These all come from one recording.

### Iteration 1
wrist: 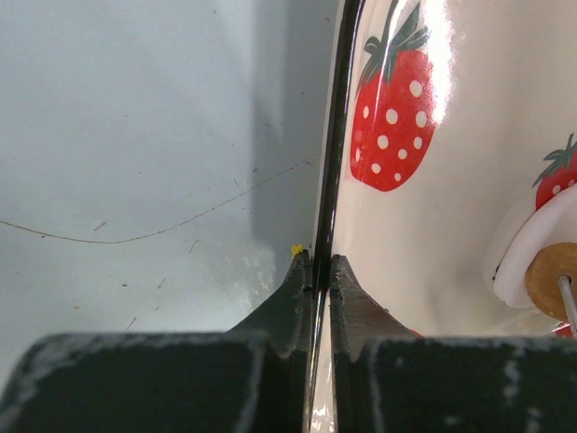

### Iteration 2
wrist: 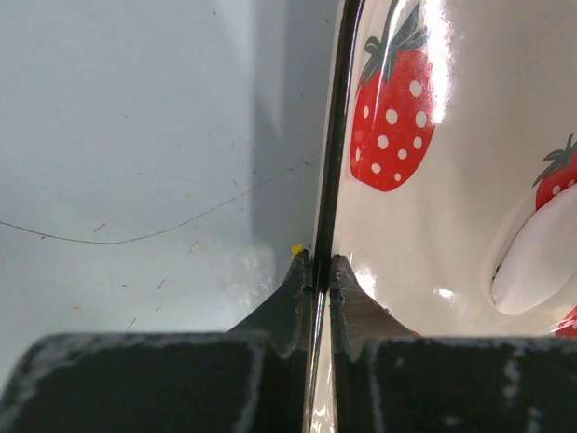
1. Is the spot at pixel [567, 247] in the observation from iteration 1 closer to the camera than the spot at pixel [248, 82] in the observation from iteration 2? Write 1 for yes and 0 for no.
0
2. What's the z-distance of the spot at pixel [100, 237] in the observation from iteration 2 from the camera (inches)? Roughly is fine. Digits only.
5

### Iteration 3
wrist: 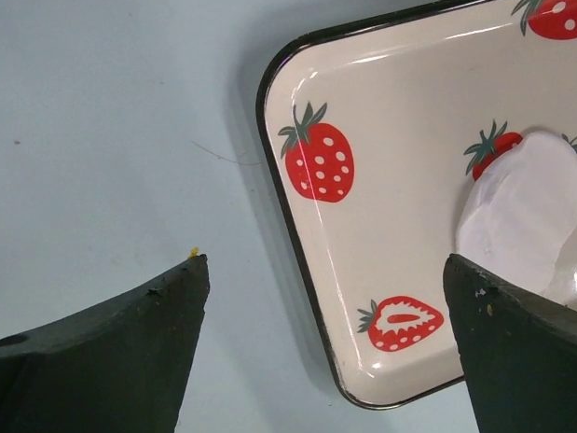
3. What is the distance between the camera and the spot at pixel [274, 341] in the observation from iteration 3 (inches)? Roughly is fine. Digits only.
11
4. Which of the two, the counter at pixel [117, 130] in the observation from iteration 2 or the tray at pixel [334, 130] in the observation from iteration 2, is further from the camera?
tray
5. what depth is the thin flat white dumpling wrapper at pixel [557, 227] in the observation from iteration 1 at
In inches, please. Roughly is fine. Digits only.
8
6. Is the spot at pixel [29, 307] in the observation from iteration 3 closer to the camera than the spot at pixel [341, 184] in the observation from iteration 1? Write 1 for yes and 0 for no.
0
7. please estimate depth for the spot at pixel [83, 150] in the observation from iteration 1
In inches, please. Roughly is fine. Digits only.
4
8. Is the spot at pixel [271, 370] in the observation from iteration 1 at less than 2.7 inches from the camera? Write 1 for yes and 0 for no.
1
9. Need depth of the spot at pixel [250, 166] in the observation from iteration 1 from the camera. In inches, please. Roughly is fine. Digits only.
5
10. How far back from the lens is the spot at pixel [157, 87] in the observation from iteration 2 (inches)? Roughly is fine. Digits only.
4
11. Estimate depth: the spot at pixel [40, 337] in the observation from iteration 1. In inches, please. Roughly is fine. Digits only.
5
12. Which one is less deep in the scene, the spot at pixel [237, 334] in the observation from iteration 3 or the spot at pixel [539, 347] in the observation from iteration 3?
spot at pixel [539, 347] in the observation from iteration 3
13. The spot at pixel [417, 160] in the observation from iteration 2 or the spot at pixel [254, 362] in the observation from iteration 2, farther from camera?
spot at pixel [417, 160] in the observation from iteration 2
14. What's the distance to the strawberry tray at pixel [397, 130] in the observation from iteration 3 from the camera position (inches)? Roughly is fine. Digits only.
10
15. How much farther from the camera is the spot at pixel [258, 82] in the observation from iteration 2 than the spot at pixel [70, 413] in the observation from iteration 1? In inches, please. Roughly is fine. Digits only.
3
